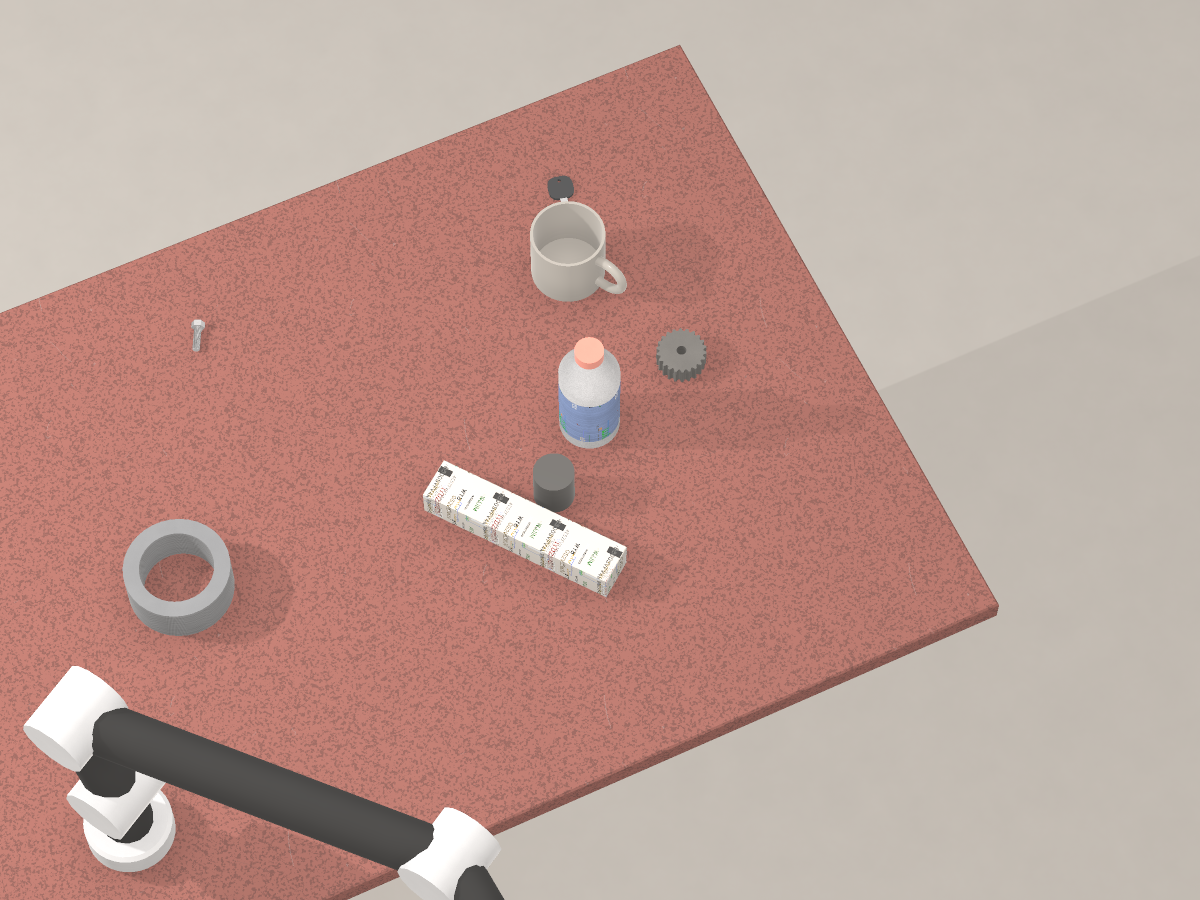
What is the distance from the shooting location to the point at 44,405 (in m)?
3.687

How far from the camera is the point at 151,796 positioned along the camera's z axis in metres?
3.363

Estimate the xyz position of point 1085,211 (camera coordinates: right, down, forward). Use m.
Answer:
(0.630, -0.309, 4.571)

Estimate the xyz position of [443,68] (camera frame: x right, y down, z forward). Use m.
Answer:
(-0.207, -0.505, 4.669)

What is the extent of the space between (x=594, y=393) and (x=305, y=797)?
56.8 centimetres

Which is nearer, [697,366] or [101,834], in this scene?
[101,834]

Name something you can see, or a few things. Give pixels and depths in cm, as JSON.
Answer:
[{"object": "box", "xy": [525, 528], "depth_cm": 358.1}, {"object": "gear", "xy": [681, 355], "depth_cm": 369.0}]

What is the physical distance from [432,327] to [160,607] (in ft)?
1.436

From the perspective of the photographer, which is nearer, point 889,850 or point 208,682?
point 208,682

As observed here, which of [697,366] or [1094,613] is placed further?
[1094,613]

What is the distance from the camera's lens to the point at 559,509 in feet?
11.900

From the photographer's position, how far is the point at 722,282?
3755 mm

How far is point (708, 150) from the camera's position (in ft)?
12.563

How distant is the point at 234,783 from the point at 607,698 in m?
0.465

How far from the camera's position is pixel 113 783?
130.48 inches

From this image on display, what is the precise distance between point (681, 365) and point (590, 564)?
0.256 m

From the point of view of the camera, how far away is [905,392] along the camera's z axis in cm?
445.1

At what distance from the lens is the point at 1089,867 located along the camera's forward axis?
13.663 ft
